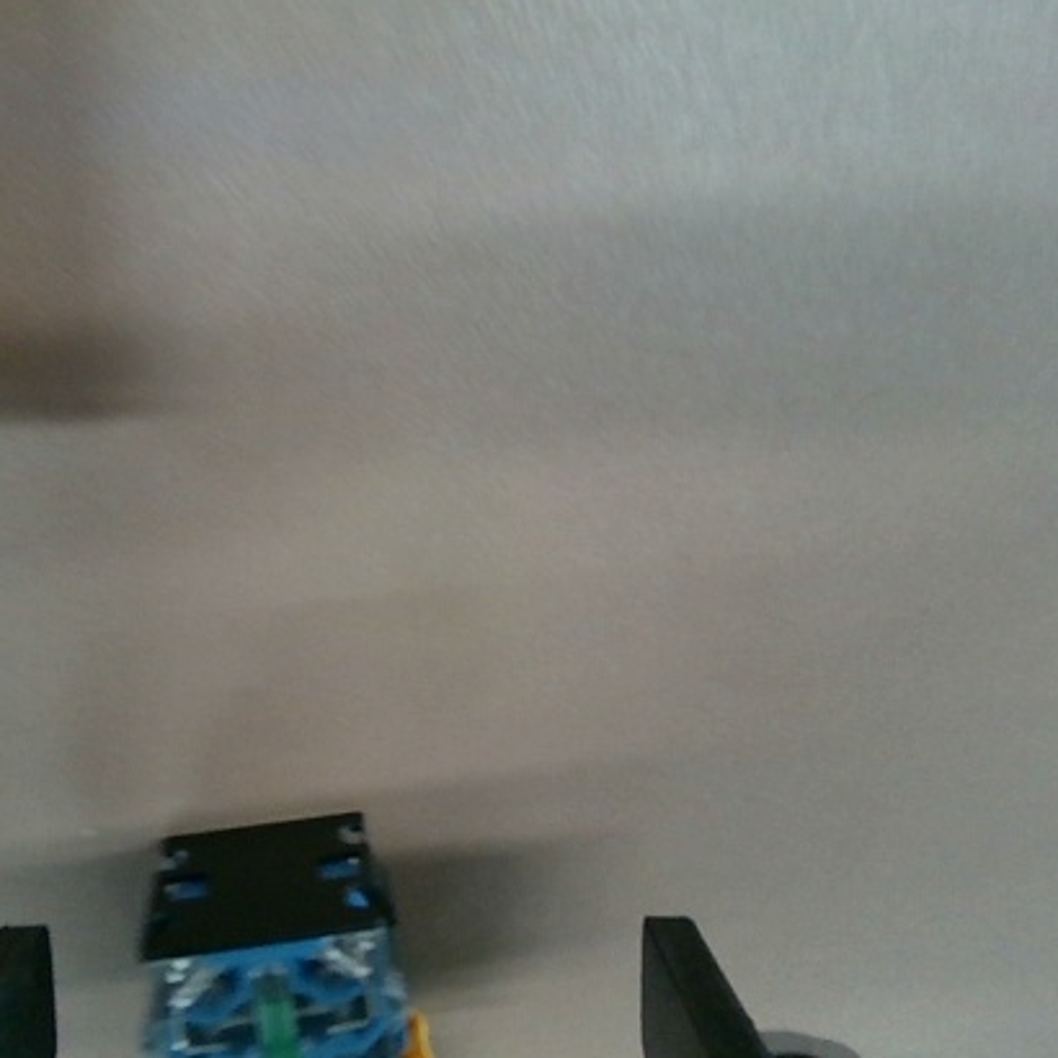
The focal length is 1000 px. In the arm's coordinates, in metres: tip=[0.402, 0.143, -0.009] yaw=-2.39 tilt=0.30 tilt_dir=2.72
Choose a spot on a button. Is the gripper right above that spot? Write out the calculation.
Button: pixel (277, 1020)
Spot straight below the gripper: (353, 943)
Gap right in the image ≈ -0.012 m
Gap up in the image ≈ 0.007 m (measured parallel to the ground, though from here the point appears below the landing spot)
Image right, in the arm's axes = (cos(yaw), sin(yaw)) = (cos(-2.39), sin(-2.39)) = (-0.731, -0.683)
Image up, in the arm's axes = (-sin(yaw), cos(yaw)) = (0.683, -0.731)
Move = gap right × image right + gap up × image up = -0.012 × (-0.731, -0.683) + 0.007 × (0.683, -0.731) = (0.014, 0.003) m
Goal = tip + move = (0.402, 0.143) + (0.014, 0.003) = (0.416, 0.146) m
Length of the move = √(0.014² + 0.003²) = 0.014 m
Lined up (within 0.02 m)? 0.014 < 0.02, so yes
